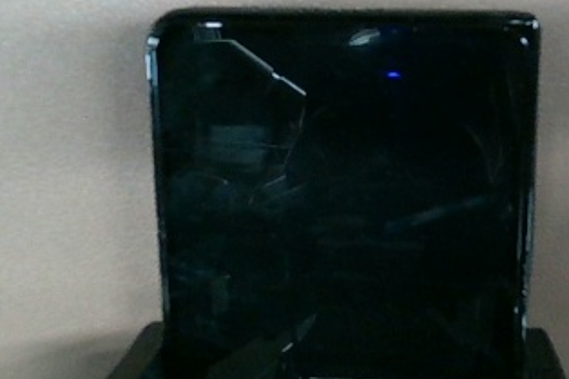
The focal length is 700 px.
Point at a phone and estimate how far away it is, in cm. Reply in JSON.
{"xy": [343, 155], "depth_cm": 12.6}
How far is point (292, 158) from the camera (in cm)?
12.5
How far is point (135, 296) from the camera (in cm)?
14.3
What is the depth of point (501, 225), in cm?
12.9
